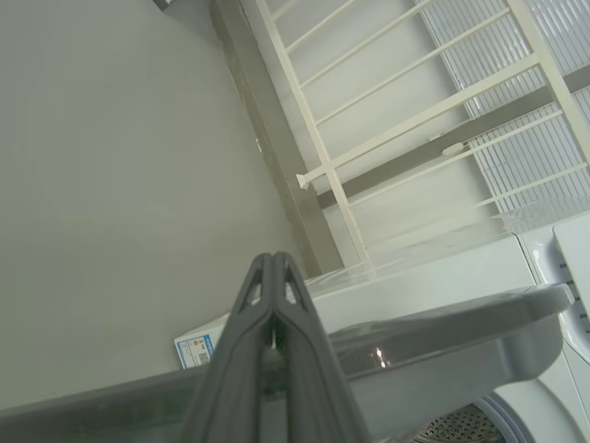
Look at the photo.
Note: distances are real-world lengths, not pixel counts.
Q1. How much distance lies between point 318,78 and point 153,108, point to point? Round it. Use a full sentence.
A1. In the real scene, point 318,78 and point 153,108 are separated by 68 centimetres, point to point.

Q2. Which is further into the scene, point 153,108 or point 177,71? Use a full sentence.
A2. Checking point 153,108 against point 177,71, the farther from the camera turns out to be point 177,71.

Q3. Point 301,200 — depth? Round it. Tell me briefly.
A3. Looking through the camera, point 301,200 is about 129 centimetres away.

Q4. Please estimate how far point 149,234 lies from point 301,200. Round it. Tell me briefly.
A4. From point 149,234 to point 301,200 it is 67 centimetres.

Q5. Is point 577,374 less than 16 centimetres out from the lens? (Y/N)
A5. N.

Q6. Work out how far point 318,78 is from the camera's viewpoint. Round it. Use a full sentence.
A6. Seen from the camera, point 318,78 lies at a depth of 128 centimetres.

Q7. Find the distance between point 149,234 and the camera. Round it. Tell me briefly.
A7. The camera sees point 149,234 at a depth of 75 centimetres.

